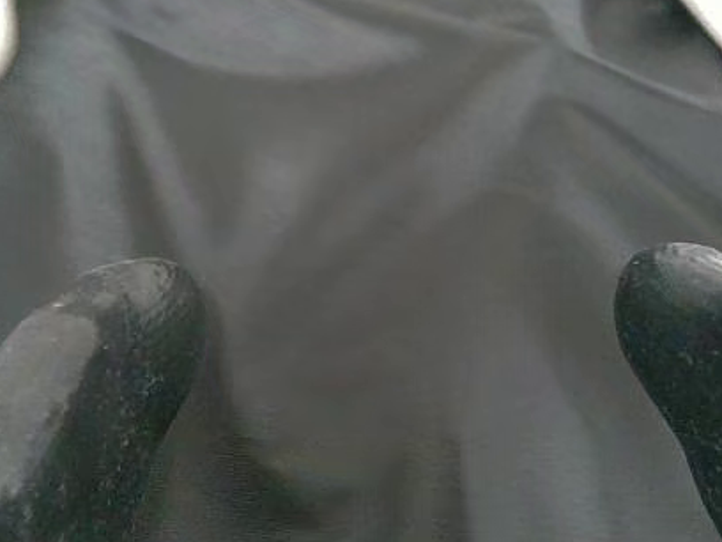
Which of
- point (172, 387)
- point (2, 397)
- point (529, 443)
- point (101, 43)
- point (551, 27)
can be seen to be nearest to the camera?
point (2, 397)

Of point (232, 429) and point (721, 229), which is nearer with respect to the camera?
point (232, 429)

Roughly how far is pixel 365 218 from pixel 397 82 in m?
0.041

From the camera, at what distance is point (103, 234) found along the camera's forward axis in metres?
0.120

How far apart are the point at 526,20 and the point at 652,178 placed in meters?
0.055

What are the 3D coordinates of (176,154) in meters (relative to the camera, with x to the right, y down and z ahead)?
(-0.035, -0.022, 0.135)

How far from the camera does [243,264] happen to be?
12.5cm

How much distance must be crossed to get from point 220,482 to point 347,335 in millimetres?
32

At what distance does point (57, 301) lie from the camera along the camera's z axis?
0.256 ft

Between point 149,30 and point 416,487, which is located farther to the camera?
point 149,30

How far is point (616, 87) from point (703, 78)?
24 mm

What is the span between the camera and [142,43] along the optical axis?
149mm

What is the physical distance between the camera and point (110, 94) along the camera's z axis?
0.452 ft

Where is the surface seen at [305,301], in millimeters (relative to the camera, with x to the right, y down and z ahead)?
(-10, 5, 124)

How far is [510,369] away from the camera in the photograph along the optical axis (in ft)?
0.404

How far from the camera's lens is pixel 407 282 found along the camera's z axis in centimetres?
13.1

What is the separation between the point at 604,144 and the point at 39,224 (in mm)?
119

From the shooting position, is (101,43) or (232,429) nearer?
(232,429)

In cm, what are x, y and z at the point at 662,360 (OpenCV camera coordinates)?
(3.8, 1.1, 9.0)

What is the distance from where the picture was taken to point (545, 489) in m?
0.113

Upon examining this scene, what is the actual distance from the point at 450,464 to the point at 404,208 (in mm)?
51

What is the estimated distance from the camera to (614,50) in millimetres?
182

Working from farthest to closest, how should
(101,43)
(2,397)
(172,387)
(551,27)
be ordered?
1. (551,27)
2. (101,43)
3. (172,387)
4. (2,397)
